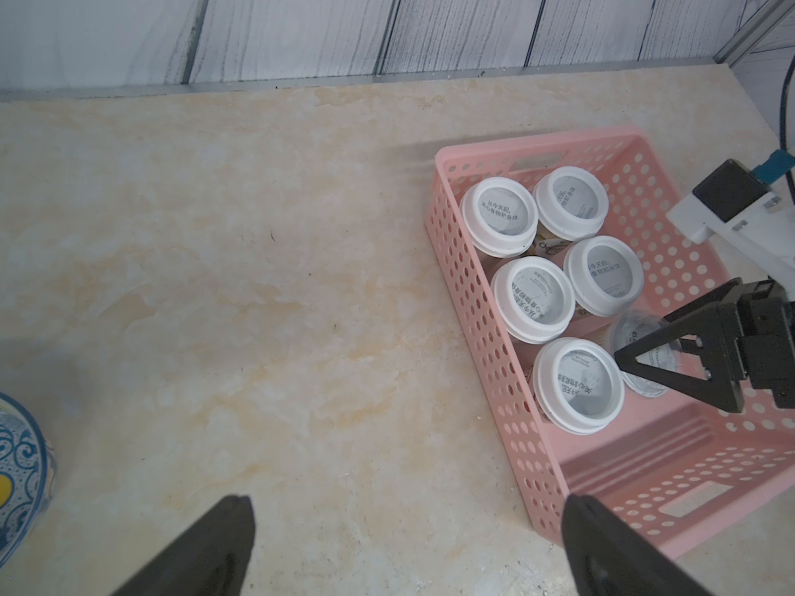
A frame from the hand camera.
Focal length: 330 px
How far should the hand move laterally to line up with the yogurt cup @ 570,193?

6.5 inches to the right.

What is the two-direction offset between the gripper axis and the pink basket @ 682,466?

10.8 inches to the right; 7.0 inches down.

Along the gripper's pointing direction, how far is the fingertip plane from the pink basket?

6.3 inches.

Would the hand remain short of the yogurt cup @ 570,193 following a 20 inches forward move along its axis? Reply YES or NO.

NO.

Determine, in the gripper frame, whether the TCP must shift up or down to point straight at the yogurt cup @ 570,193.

Up.

